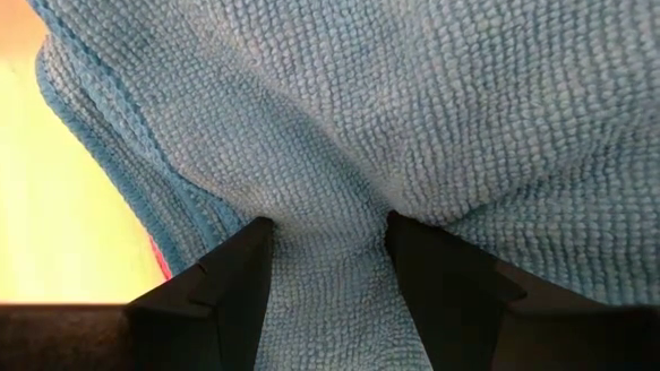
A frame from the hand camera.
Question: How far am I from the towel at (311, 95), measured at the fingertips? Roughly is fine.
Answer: I'd put it at 5 cm.

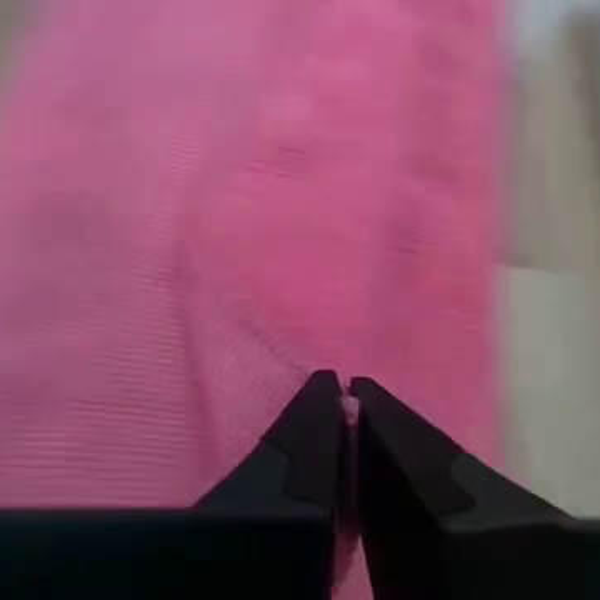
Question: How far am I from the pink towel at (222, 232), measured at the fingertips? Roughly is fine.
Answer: I'd put it at 6 cm.

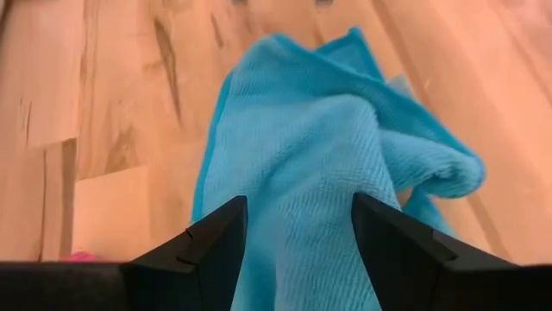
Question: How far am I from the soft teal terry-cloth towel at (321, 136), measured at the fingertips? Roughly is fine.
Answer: I'd put it at 3 cm.

